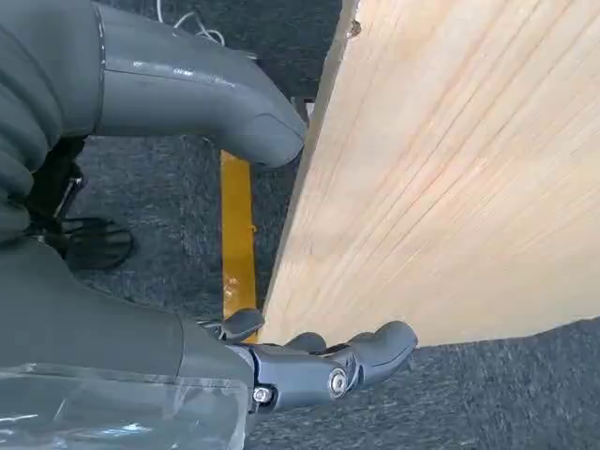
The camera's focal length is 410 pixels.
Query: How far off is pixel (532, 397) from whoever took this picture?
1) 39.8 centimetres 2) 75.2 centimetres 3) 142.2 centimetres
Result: 2
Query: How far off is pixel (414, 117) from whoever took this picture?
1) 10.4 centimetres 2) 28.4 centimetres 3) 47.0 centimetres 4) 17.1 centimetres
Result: 4
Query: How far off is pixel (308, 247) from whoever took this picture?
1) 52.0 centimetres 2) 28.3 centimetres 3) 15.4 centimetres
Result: 2
